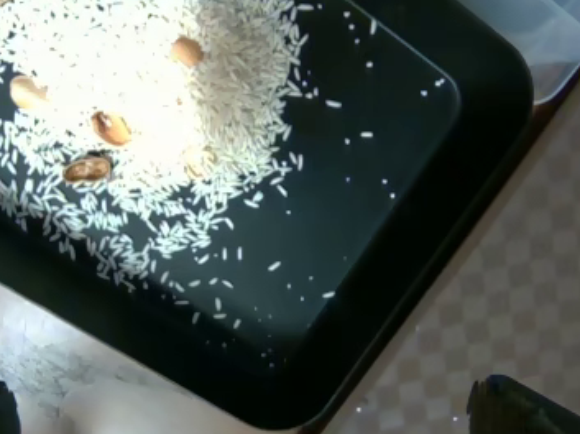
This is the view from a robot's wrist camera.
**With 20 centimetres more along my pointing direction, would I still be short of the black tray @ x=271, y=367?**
nope

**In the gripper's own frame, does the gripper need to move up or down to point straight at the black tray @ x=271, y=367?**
down

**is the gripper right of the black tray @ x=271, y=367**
nope

